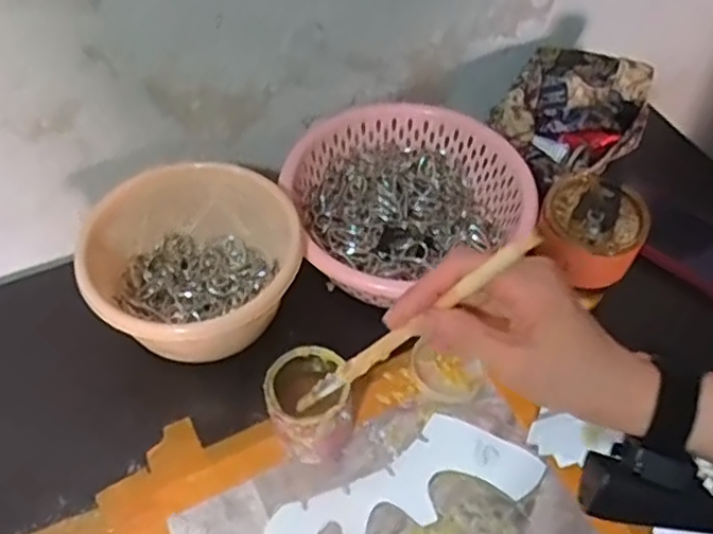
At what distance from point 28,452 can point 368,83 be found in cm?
47.5

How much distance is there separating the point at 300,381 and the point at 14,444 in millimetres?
299

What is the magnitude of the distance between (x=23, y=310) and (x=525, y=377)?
1.656 feet

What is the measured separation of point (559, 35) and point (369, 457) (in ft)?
1.518

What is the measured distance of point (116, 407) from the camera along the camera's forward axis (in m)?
0.708

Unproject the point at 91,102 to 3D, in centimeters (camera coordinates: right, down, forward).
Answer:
(-21.2, -13.2, 57.7)

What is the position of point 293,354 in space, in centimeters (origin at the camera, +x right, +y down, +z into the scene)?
(-4.8, 6.7, 55.4)

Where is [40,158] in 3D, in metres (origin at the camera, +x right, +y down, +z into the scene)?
(-0.260, -0.090, 0.593)

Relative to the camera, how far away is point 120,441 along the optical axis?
707 mm

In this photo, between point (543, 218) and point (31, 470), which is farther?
point (31, 470)

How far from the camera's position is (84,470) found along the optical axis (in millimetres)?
692

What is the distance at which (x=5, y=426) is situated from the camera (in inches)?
26.46

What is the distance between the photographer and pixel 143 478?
0.557 m

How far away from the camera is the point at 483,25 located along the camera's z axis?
27.36 inches

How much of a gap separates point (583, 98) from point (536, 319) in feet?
1.277

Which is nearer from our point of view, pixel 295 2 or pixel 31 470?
pixel 295 2

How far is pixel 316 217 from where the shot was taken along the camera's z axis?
680mm

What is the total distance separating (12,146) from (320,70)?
0.269 metres

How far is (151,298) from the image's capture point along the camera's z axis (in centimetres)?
61.5

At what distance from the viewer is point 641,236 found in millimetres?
584
